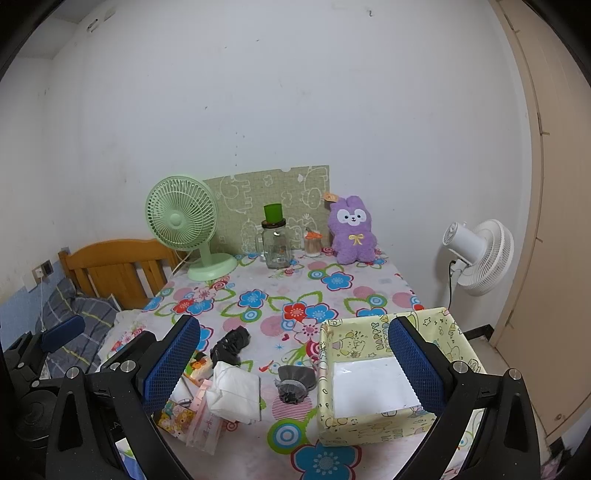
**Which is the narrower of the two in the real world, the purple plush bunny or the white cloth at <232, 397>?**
white cloth

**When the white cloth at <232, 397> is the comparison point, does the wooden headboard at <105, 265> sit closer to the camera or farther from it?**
farther

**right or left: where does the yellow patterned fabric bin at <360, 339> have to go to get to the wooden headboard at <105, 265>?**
left

